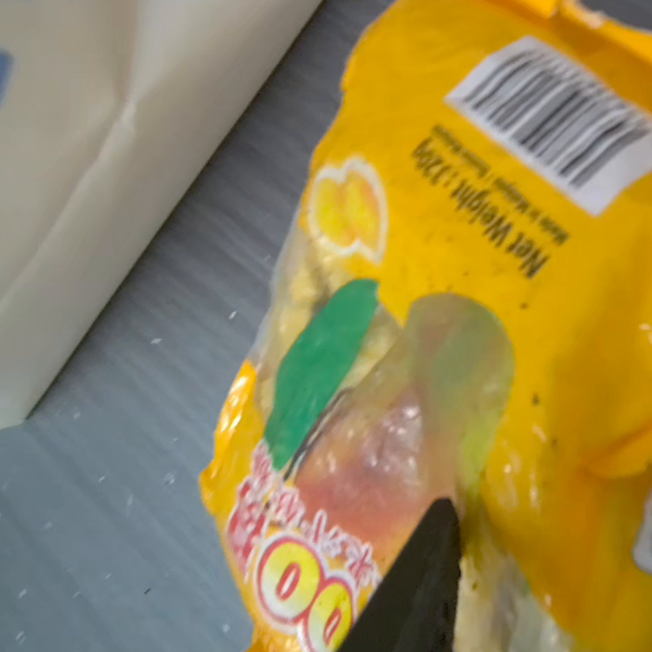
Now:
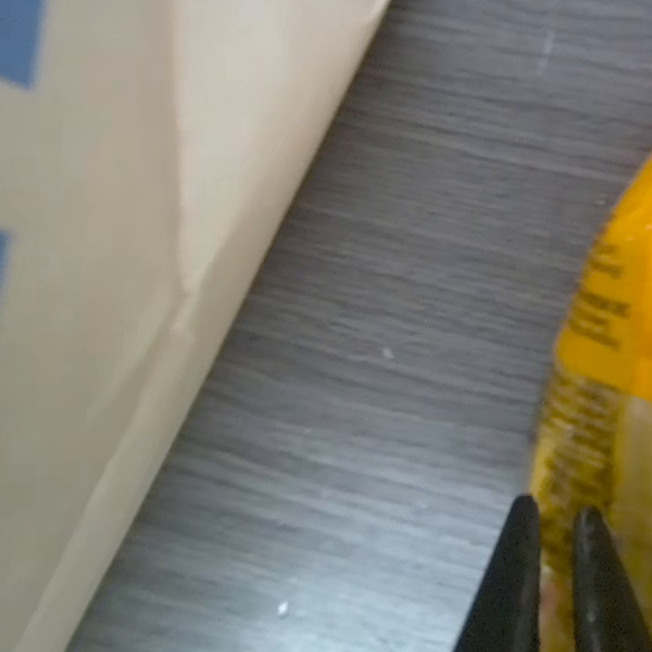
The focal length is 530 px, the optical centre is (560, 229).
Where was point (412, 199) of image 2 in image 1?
hidden
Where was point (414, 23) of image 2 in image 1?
out of view
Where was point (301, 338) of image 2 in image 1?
[274, 156]
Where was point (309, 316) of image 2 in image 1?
[281, 143]
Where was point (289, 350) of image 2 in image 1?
[266, 161]
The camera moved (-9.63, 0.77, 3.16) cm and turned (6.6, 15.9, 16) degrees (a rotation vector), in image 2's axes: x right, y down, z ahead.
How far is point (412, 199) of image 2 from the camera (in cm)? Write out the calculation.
Same point in image 1: hidden, so can't triangulate
Estimated depth ≈ 13.9 cm
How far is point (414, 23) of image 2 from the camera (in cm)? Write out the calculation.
Same point in image 1: out of view, so can't triangulate
Estimated depth ≈ 14.4 cm
